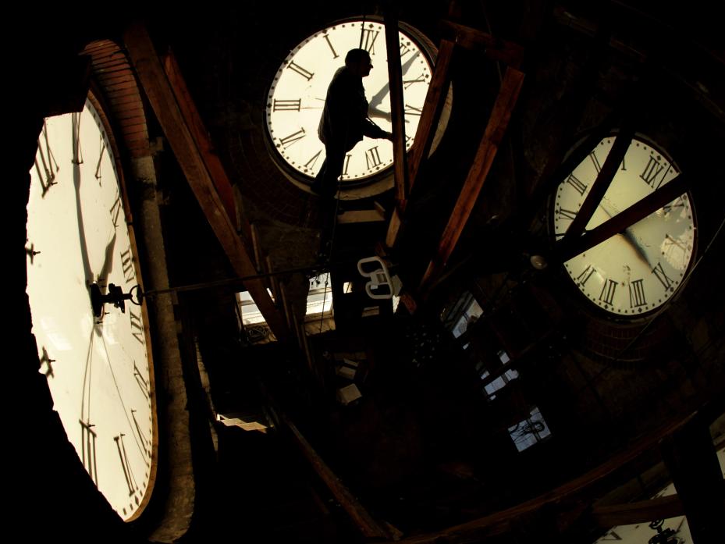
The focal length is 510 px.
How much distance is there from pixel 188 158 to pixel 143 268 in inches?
26.3

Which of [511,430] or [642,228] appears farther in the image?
[511,430]

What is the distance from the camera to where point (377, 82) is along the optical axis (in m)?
4.56

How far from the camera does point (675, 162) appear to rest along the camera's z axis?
3.16m

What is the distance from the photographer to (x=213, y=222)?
307 cm

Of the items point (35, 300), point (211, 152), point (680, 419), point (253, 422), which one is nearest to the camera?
point (35, 300)

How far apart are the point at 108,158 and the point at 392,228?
234 cm

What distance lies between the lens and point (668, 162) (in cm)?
322

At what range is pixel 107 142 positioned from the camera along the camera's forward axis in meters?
2.45

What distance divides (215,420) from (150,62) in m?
2.18

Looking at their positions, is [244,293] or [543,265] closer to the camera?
[543,265]

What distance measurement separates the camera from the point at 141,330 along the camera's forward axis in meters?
2.69

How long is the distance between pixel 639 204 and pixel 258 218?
328cm

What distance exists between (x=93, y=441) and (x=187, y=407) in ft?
3.92

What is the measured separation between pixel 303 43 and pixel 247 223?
1.60 metres

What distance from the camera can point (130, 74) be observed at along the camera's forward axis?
108 inches

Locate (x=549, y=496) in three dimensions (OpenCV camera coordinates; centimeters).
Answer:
(75, 91, 208)

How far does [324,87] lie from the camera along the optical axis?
446cm

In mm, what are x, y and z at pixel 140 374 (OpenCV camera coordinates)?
(-1093, 504, 2532)

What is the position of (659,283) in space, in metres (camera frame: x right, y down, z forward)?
(1.98, 0.08, 3.43)

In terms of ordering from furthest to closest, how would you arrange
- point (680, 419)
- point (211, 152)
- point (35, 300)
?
point (211, 152), point (680, 419), point (35, 300)

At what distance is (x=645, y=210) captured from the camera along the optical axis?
9.76 ft

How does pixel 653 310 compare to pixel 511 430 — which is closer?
pixel 653 310
